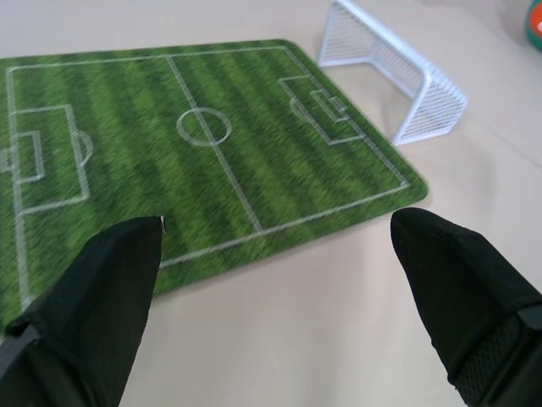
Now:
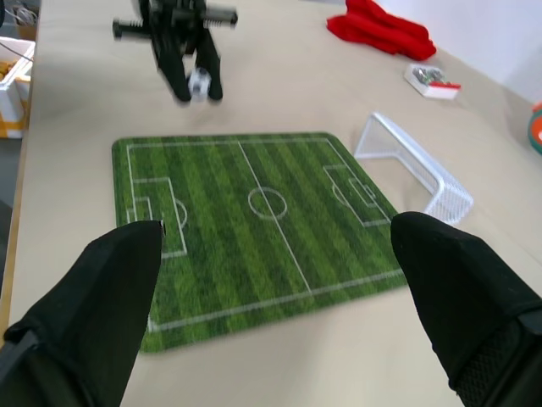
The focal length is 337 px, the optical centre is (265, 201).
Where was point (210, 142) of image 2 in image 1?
[128, 57]
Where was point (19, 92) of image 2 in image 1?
out of view
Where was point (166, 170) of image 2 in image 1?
[64, 95]
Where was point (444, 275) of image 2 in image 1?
on the gripper
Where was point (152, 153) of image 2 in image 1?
[44, 76]
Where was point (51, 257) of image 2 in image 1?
out of view
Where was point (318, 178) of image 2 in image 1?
[272, 92]
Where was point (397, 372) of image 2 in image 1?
[379, 324]
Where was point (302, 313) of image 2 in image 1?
[250, 261]
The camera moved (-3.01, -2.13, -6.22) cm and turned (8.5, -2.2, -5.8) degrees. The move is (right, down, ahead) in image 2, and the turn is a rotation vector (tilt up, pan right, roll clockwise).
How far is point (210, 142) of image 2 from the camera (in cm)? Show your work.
In image 1: (128, 57)
Lens distortion: small
With the camera's turn undone = (128, 57) rotated by (-8.5, 2.2, 5.8) degrees = (161, 103)
Disparity in x = 161 - 210 = -49 px
Pixels from centre = 161 - 265 = -104 px
Depth = (focal length * move right - pixels from centre * move ahead) / disparity = (337 * (-3.01) - (-104) * (-6.22)) / (-49) = (-1014.37 - 646.88) / (-49) = -1661.25 / (-49) = 33.9 cm
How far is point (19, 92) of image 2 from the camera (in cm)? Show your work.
In image 1: out of view, so can't triangulate
Depth ≈ 131.9 cm
